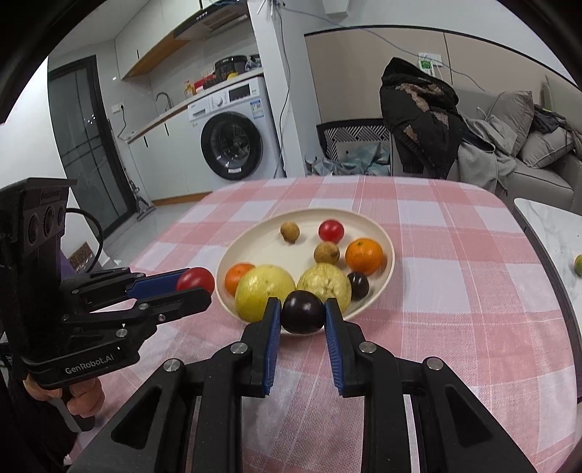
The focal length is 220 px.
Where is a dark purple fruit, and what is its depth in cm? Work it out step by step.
Pixel: (304, 311)
Endpoints: (299, 333), (308, 291)
Span in pixels = √((308 − 299)² + (333 − 291)²) = 43 px
True span ≈ 2.3 cm
Depth = focal length × true span / span in pixels = 220 × 2.3 / 43 = 11.8 cm
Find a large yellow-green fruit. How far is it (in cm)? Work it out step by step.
Pixel: (265, 281)
Endpoints: (236, 310), (285, 270)
Span in pixels = √((285 − 236)² + (310 − 270)²) = 63 px
True span ≈ 5.4 cm
Depth = focal length × true span / span in pixels = 220 × 5.4 / 63 = 18.9 cm
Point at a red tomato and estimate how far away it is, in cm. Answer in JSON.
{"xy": [196, 276], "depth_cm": 14.7}
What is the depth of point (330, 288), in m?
0.169
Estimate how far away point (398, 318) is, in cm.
18.4
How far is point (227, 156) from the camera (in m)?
1.420
